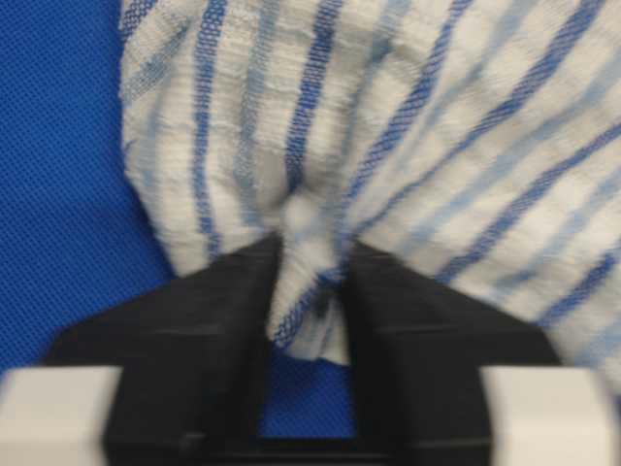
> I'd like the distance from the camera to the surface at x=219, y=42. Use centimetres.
Somewhere near 12.3 centimetres.
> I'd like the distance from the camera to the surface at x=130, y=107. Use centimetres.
Somewhere near 12.7 centimetres.
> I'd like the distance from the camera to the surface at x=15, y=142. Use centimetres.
Somewhere near 12.8 centimetres.
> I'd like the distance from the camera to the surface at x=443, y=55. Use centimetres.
Somewhere near 12.0 centimetres.
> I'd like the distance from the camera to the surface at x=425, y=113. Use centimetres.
Somewhere near 12.3 centimetres.
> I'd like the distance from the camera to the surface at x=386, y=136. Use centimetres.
Somewhere near 12.1 centimetres.
